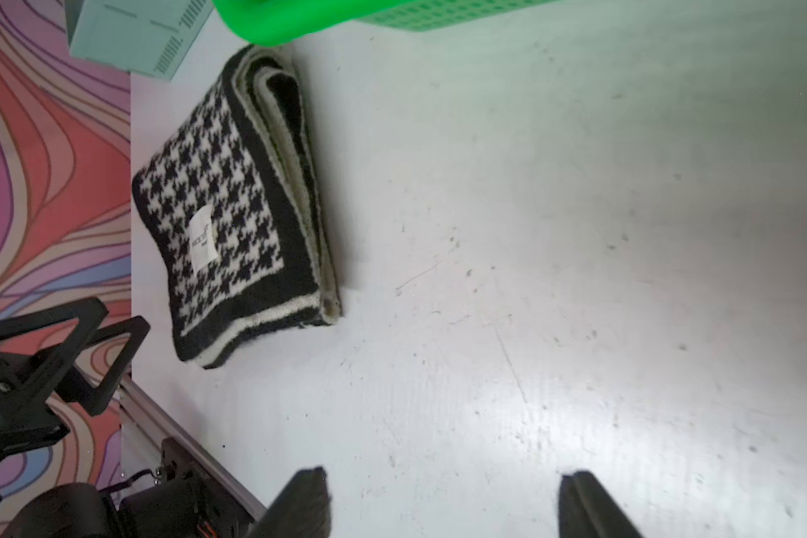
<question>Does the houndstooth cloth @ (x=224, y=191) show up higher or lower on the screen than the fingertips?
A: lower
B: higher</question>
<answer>B</answer>
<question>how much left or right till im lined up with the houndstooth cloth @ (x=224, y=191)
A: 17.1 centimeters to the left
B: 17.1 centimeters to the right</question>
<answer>A</answer>
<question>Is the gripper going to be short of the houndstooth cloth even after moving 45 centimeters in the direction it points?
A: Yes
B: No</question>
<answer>B</answer>
